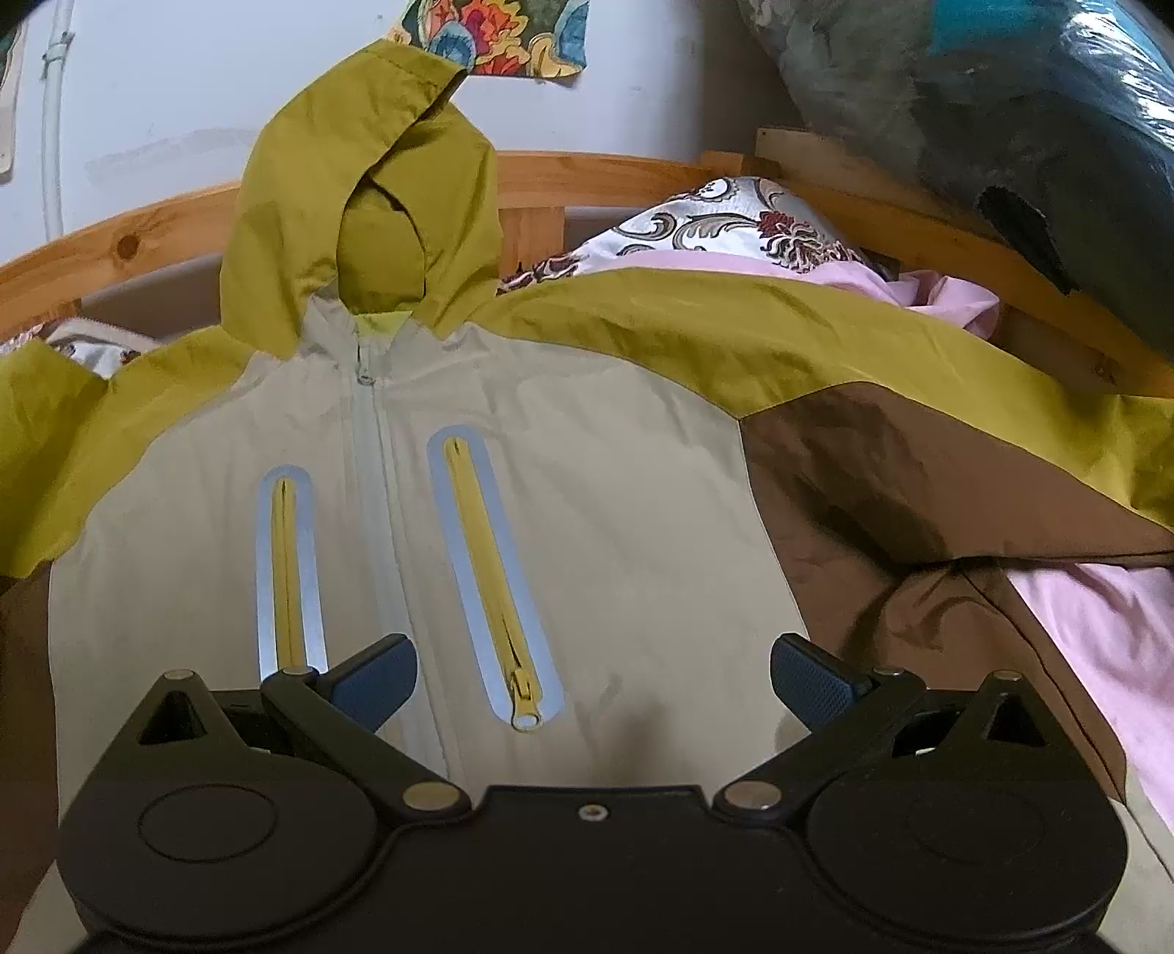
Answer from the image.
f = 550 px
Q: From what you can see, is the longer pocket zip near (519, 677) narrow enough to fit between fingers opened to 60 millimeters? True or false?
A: True
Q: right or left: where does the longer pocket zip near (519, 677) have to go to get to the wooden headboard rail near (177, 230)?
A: Left
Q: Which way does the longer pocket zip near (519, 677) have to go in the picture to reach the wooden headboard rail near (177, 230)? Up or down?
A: Up
